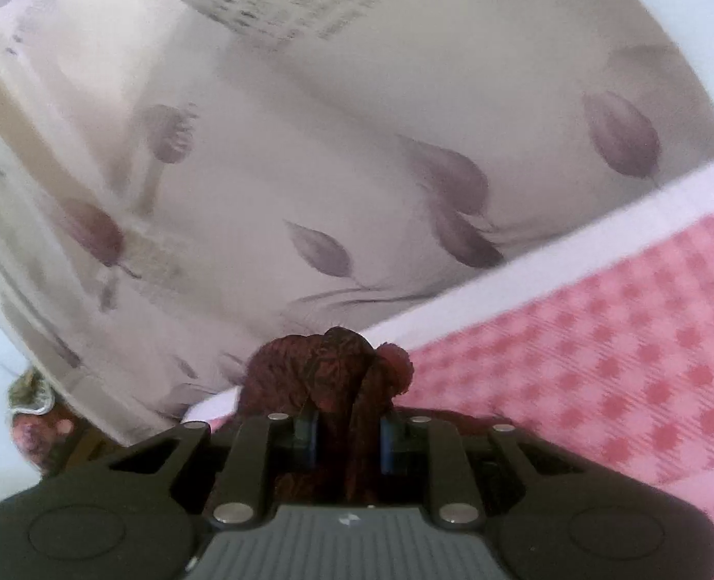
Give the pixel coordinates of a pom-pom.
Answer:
(396,366)

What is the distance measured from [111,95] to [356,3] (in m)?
0.33

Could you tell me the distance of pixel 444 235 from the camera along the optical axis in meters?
0.36

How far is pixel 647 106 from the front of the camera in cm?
20.3

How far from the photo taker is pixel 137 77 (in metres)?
0.33

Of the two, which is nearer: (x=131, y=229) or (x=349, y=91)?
(x=349, y=91)

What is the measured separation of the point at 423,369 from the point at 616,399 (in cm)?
17.3

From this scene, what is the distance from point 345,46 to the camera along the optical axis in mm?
235

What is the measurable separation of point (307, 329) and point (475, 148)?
0.34m

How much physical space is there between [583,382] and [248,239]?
385mm

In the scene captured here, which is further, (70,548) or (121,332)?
(121,332)

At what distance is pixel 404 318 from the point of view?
40.3 centimetres

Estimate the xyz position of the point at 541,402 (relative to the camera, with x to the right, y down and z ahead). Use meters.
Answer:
(0.107, 0.063, 0.197)

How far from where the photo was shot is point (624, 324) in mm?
184

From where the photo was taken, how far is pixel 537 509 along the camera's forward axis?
53 mm

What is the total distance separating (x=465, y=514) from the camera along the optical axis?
0.178ft

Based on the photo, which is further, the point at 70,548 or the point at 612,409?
the point at 612,409

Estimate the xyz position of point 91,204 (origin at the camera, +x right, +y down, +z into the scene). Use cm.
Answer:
(-37.5, -12.8, 44.1)
